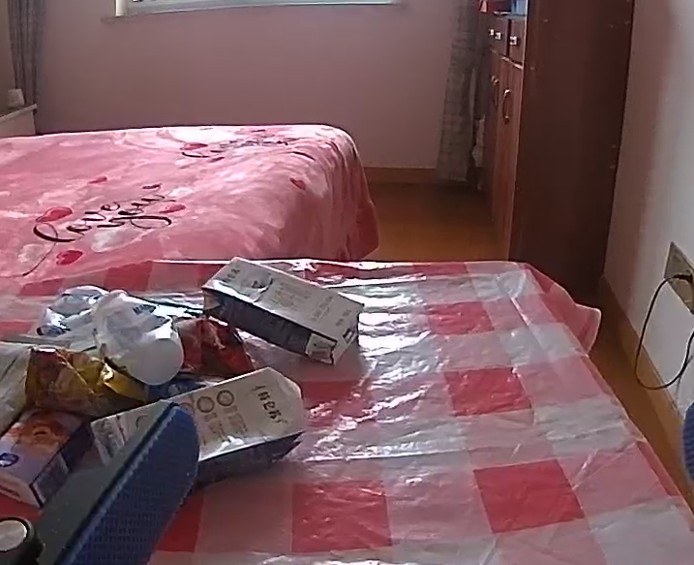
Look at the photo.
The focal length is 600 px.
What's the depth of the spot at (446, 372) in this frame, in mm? Estimated at 461 millimeters.
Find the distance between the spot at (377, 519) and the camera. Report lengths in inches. 13 inches or so.
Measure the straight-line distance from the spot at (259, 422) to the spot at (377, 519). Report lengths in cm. roughly 10 centimeters
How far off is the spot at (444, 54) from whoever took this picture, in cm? It's 254 centimeters away.
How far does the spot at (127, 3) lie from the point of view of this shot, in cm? Close to 268 centimeters.
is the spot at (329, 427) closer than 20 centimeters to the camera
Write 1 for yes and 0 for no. 0
